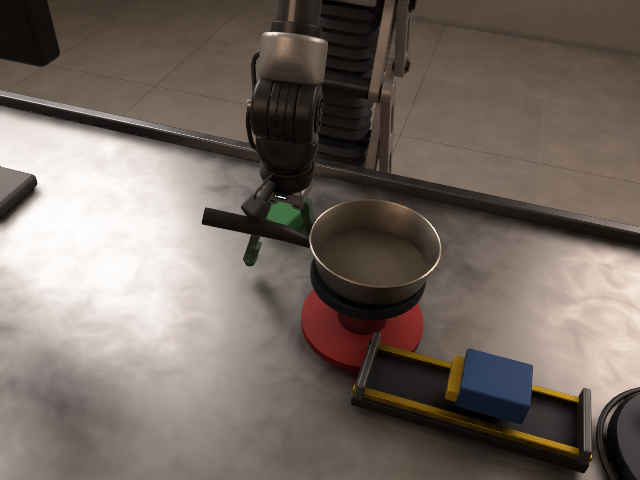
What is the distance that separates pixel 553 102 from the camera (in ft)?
9.815

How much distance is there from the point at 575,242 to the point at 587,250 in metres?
0.023

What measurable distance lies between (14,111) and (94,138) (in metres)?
0.206

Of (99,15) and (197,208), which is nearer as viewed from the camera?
(197,208)

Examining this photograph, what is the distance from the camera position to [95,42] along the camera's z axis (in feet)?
10.745

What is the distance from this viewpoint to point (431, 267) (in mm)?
749

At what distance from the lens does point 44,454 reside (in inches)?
27.55

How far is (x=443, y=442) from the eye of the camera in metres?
0.732

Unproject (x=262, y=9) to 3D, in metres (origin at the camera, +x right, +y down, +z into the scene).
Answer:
(-0.347, -1.392, 3.709)

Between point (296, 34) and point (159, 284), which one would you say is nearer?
point (296, 34)

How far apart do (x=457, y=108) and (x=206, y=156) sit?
200.7 cm

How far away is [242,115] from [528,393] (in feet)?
7.507

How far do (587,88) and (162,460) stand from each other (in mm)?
3040

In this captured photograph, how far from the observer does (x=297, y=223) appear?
99.9 centimetres

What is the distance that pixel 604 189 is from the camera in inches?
97.15

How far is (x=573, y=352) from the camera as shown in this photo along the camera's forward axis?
0.843m

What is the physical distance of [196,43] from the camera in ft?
10.885

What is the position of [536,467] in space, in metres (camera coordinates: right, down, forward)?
(0.251, 0.264, 0.713)

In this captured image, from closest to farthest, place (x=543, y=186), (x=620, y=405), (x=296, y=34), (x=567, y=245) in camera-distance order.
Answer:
(x=296, y=34), (x=620, y=405), (x=567, y=245), (x=543, y=186)

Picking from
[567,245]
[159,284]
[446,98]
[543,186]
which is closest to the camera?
[159,284]

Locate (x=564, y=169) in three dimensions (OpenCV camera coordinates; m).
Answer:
(1.020, -0.294, 2.562)

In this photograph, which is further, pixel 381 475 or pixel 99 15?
pixel 99 15

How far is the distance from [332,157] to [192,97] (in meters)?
1.618
